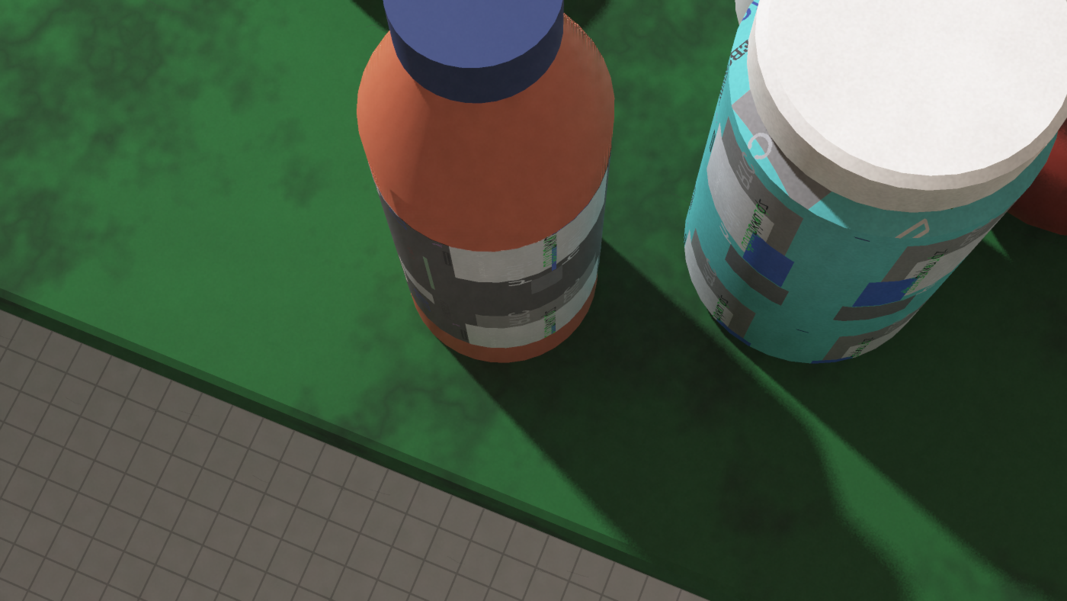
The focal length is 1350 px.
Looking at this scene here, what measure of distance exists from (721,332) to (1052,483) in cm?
9.2

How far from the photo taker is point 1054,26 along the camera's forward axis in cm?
24.9

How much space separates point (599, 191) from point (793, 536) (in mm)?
116

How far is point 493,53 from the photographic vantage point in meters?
0.22

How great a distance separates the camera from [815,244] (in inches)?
10.71

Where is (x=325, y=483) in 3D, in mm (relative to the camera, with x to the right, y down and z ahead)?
(-186, 165, 1212)

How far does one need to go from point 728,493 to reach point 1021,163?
0.13m

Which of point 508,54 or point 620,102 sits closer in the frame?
point 508,54

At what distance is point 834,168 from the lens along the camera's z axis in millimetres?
245

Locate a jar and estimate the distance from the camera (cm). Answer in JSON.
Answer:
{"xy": [866, 161], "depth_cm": 24.1}

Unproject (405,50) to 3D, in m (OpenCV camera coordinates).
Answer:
(-0.021, -0.041, 0.222)

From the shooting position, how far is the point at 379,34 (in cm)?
38.4

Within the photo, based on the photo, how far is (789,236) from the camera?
276 millimetres

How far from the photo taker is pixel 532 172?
249 mm

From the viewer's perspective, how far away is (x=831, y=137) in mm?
243

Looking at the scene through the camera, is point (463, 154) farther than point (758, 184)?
No

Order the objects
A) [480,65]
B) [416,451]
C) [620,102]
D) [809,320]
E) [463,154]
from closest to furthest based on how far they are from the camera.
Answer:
1. [480,65]
2. [463,154]
3. [809,320]
4. [416,451]
5. [620,102]

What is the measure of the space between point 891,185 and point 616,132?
0.14 meters
